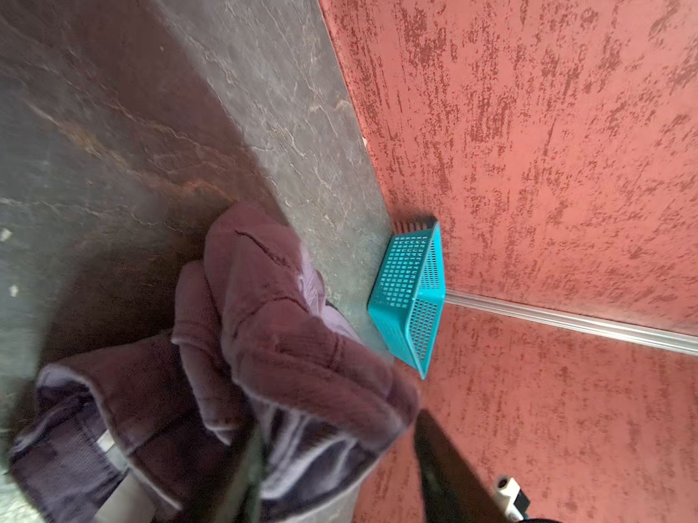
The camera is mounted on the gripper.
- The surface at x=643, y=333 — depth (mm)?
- Maybe 786 mm.
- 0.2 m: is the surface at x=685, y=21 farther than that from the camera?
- yes
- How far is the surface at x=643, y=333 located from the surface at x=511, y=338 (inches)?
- approx 11.9 in
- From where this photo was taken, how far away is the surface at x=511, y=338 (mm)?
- Its depth is about 902 mm.
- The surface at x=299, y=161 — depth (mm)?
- Around 364 mm.
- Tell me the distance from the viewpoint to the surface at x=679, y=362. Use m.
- Its depth is about 0.762 m.
